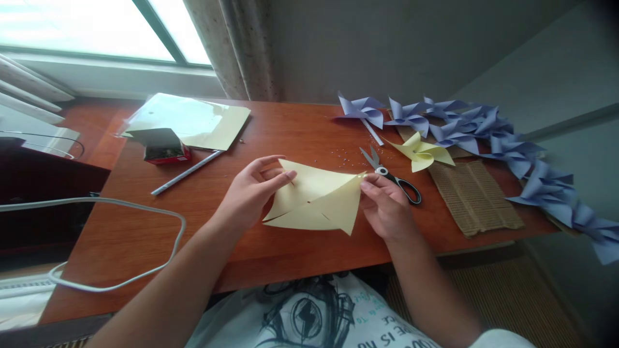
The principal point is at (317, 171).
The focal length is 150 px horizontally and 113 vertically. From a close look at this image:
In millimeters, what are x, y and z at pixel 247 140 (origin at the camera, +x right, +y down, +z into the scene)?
(-150, -88, 328)

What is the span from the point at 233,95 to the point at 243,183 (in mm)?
1210

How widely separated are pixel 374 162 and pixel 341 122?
0.17m

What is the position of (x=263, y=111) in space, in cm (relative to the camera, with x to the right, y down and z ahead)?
(-13.0, -19.0, 36.9)

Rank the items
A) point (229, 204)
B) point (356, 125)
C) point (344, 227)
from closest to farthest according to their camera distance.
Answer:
point (229, 204)
point (344, 227)
point (356, 125)

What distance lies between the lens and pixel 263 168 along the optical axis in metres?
0.25

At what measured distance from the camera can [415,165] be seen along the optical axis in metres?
0.35

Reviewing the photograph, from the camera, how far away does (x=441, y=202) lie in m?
0.34

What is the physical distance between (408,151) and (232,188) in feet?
1.29

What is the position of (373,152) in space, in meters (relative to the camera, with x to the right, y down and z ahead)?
(0.132, -0.058, 0.359)

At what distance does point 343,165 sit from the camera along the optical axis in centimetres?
33.8

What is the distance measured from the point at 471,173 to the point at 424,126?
201 millimetres

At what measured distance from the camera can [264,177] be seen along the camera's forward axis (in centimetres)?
24.3

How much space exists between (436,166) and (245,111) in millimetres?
483

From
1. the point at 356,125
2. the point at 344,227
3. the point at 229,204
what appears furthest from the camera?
the point at 356,125

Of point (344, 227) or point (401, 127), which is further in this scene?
point (401, 127)

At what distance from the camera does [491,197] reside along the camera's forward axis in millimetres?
374

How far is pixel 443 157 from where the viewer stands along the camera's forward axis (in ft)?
1.23

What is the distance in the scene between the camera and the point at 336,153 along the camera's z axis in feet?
1.15

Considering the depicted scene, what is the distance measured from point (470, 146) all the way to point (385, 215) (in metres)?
0.42

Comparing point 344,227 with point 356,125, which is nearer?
point 344,227

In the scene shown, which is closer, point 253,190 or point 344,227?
point 253,190

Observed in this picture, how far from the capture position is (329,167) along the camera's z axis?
0.33 m
